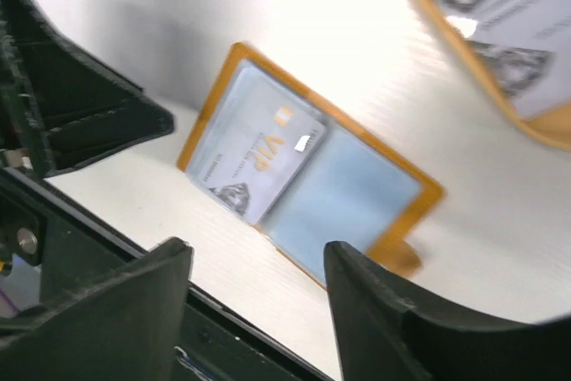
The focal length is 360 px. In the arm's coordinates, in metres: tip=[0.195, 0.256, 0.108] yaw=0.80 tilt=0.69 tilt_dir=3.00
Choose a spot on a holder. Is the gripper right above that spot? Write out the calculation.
Holder: pixel (405, 182)
Where the gripper would land: (328, 182)
Error right in the image ≈ 0.047 m
Error up in the image ≈ 0.006 m
Image right, in the arm's axes = (cos(yaw), sin(yaw)) = (cos(0.80), sin(0.80)) = (0.697, 0.717)
Image up, in the arm's axes = (-sin(yaw), cos(yaw)) = (-0.717, 0.697)
Move = error right * image right + error up * image up = 0.047 * (0.697, 0.717) + 0.006 * (-0.717, 0.697) = (0.028, 0.038) m
New position = tip + move = (0.195, 0.256) + (0.028, 0.038) = (0.223, 0.294) m
Length of the move = sqrt(0.028^2 + 0.038^2) = 0.047 m
Lined up (within 0.02 m)? 0.047 >= 0.02, so no
